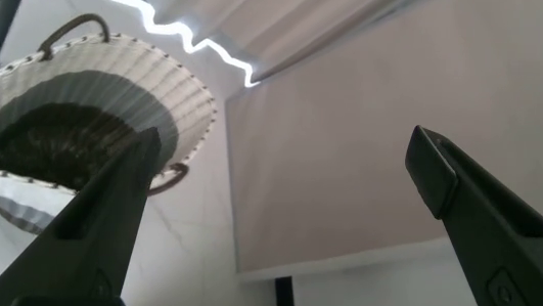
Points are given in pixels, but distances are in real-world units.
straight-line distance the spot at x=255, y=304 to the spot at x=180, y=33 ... 122 centimeters.
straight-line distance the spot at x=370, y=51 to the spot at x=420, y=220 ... 62 centimeters.
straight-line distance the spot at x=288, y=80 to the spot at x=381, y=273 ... 83 centimeters.
